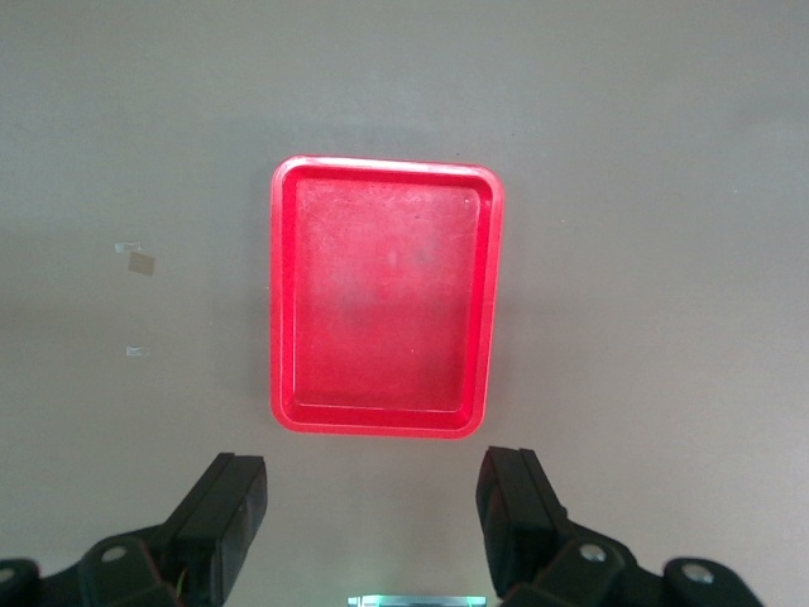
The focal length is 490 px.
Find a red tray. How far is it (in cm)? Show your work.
Position in the image: (378, 297)
Endpoints: (375, 435), (389, 160)
Size in the image = sqrt((389 - 375)^2 + (435 - 160)^2) = 275 px
Actual size ≈ 32.9 cm
Depth = focal length * actual size / size in the image = 490 * 32.9 / 275 = 58.6 cm
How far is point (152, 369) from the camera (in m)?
0.619
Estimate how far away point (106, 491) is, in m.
0.651
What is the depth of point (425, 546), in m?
0.676
